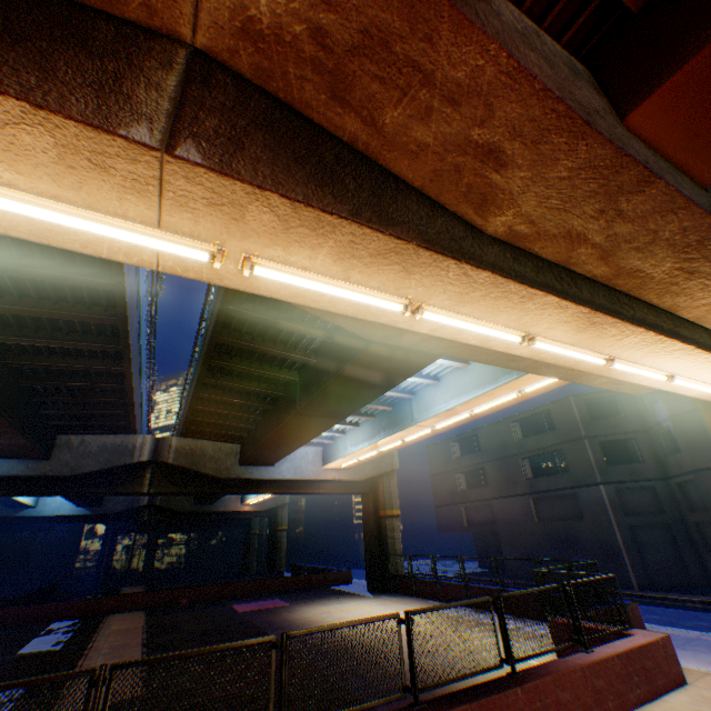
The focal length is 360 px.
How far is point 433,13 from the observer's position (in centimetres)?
291

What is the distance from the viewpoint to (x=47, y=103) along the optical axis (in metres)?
2.41

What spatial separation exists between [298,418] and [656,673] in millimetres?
11715

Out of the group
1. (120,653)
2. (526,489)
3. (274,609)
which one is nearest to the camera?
(120,653)

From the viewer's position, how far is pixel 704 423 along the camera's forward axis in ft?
35.4

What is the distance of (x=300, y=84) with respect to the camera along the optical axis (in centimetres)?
351

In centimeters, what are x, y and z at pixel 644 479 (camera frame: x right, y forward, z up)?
(1823, 2239, -780)

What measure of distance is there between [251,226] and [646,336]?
21.1 ft

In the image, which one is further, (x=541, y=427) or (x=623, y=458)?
(x=541, y=427)

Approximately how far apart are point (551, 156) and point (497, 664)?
28.8 ft

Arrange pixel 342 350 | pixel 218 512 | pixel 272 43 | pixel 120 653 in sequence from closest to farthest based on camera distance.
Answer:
1. pixel 272 43
2. pixel 342 350
3. pixel 120 653
4. pixel 218 512

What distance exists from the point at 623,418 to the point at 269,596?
88.6ft

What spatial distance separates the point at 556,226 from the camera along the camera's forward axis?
4.44 metres

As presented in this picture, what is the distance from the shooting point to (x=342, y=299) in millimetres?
4527

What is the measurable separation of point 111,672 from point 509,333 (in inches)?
280

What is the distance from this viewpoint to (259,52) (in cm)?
335

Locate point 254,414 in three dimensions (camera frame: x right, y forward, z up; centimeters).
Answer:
(-500, 1769, -296)

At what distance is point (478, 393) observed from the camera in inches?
498

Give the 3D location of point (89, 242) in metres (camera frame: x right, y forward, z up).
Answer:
(-2.59, 3.46, 1.10)

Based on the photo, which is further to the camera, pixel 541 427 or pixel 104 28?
pixel 541 427

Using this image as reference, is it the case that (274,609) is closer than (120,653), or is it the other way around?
(120,653)

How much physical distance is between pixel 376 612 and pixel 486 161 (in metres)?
20.0

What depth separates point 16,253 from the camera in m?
7.61
